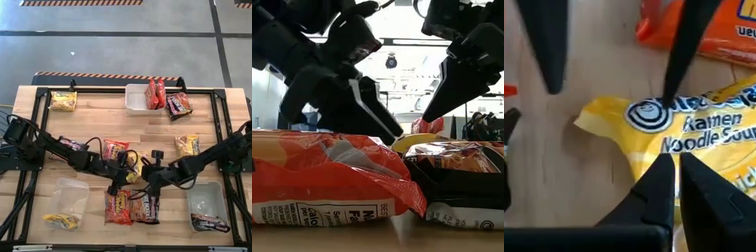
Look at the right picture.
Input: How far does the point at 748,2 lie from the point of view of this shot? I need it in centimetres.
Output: 19.0 centimetres, roughly.
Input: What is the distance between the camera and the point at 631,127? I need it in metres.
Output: I'd estimate 0.136 metres.
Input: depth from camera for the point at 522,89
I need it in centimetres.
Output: 18.3 centimetres.
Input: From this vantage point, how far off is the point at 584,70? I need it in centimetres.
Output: 19.3 centimetres from the camera.
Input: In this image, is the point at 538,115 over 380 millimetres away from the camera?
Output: No.
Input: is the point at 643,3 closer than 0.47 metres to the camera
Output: Yes.
